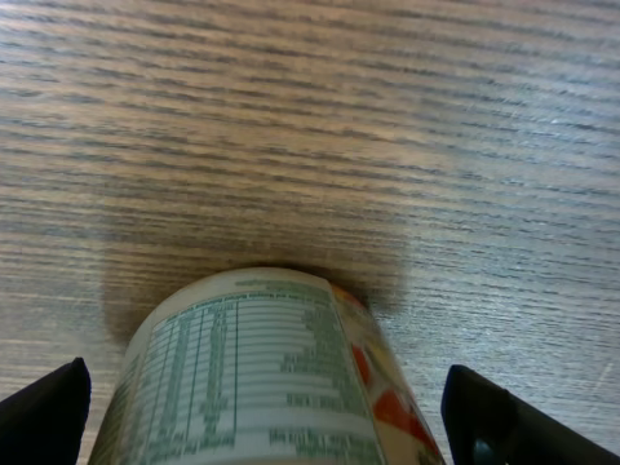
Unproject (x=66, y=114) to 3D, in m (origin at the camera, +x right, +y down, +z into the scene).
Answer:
(-0.048, -0.024, 0.078)

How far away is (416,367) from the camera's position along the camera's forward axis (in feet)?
0.399

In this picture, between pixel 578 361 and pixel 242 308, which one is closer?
pixel 242 308

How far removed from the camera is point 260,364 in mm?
69

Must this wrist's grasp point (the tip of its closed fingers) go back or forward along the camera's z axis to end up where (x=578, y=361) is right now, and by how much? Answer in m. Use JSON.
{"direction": "forward", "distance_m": 0.035}

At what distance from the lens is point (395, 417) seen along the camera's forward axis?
0.071 metres

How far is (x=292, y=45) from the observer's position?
0.262 ft

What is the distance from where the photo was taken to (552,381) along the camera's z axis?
0.432 feet

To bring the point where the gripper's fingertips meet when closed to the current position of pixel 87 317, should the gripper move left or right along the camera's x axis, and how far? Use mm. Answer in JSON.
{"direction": "left", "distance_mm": 45}

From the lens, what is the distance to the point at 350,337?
8.4 centimetres

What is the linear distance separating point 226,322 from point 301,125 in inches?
1.66

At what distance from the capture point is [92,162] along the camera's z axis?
0.273ft

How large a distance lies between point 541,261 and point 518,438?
0.054m

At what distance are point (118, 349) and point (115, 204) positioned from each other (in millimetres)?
41

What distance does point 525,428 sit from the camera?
0.070m

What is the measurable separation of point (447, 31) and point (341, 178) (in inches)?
1.37

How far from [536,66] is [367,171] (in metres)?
0.039

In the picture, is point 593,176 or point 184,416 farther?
point 593,176

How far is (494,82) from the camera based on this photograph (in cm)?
8.9

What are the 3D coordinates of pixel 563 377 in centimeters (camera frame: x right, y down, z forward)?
(7.4, 4.3, 13.2)

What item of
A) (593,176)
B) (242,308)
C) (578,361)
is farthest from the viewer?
(578,361)

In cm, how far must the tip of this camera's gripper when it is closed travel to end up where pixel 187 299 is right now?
2.6

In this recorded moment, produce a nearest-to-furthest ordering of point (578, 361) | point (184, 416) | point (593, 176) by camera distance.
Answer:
1. point (184, 416)
2. point (593, 176)
3. point (578, 361)

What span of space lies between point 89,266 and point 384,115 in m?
0.074

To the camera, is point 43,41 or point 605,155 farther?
point 605,155

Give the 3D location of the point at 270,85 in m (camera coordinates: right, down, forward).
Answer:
(-0.008, -0.029, 0.082)

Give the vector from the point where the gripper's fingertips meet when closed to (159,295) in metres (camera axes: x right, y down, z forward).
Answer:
(-0.027, -0.019, 0.005)
